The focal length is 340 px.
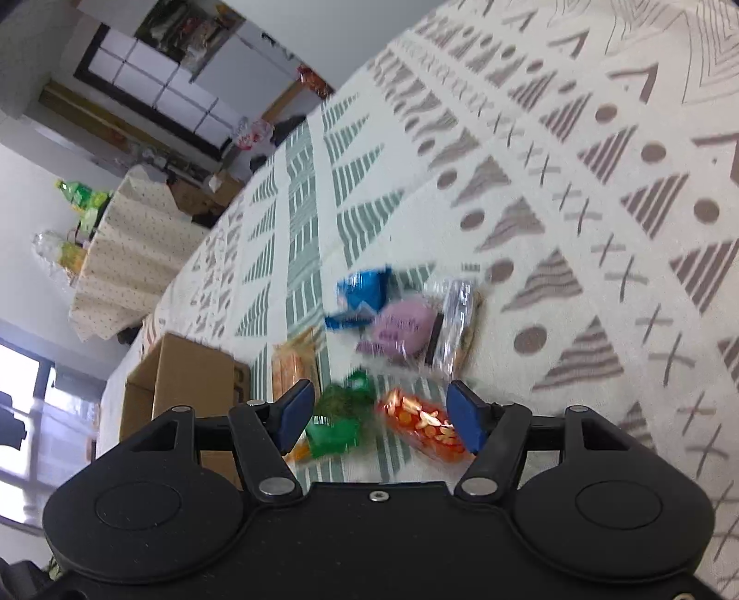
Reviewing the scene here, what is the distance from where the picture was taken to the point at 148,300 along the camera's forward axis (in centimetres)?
81.3

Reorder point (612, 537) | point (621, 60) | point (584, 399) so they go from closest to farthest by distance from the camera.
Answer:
1. point (612, 537)
2. point (584, 399)
3. point (621, 60)

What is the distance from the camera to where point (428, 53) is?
1.045 feet

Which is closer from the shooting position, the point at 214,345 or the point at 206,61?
the point at 214,345

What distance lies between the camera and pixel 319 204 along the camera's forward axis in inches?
13.53

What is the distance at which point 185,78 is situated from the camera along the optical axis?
2.134 metres

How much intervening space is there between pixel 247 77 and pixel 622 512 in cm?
274.1

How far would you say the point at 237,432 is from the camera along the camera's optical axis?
76mm

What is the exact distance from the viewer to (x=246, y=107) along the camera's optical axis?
2168mm

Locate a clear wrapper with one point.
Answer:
(455, 318)

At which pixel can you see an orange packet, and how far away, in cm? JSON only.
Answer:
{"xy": [423, 423], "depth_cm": 15.3}

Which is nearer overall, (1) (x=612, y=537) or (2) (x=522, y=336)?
(1) (x=612, y=537)

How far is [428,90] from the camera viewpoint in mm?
293

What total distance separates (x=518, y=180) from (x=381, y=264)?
113mm

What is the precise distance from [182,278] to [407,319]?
64.1cm

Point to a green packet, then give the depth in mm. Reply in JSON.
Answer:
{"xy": [339, 417], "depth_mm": 176}

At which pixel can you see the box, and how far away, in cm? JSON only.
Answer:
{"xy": [184, 383], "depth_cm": 24.5}

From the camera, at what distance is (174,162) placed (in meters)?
2.543

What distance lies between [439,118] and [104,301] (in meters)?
0.975

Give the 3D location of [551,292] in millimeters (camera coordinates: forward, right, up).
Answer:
(157, 86, 6)

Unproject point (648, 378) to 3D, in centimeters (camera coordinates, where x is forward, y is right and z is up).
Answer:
(10.9, 11.3, -3.1)
